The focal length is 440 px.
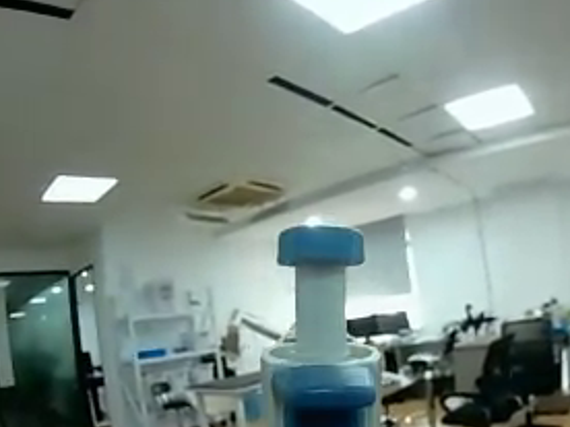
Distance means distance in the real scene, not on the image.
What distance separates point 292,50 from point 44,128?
171.0 centimetres

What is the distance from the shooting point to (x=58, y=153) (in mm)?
3071

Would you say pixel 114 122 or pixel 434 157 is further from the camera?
pixel 434 157

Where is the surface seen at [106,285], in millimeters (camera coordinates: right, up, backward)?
(-2128, -771, -4868)

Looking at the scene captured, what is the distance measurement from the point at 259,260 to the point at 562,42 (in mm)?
5023

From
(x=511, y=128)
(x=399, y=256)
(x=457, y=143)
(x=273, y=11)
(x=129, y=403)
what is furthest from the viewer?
(x=399, y=256)

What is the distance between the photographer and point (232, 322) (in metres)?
3.122

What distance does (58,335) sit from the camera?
5.438m

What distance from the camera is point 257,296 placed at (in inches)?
242.64

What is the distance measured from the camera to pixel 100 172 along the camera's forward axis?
3.597m

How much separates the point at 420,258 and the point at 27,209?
16.083ft

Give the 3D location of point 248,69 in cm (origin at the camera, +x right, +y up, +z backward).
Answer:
(-22.0, 87.3, -252.5)

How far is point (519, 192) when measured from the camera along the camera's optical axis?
16.428 ft

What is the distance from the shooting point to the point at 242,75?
259.1 centimetres

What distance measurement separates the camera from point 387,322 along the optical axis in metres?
5.800

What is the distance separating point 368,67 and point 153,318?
3.656 meters

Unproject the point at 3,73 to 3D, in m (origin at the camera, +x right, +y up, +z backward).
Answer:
(-1.532, 0.867, -1.979)

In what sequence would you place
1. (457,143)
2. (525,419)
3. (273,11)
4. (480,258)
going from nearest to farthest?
1. (273,11)
2. (525,419)
3. (457,143)
4. (480,258)

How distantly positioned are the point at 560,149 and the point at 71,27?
4.224 meters

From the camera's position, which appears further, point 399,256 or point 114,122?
point 399,256

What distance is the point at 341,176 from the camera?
15.250 ft

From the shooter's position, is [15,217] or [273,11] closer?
[273,11]

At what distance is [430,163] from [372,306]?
8.903ft
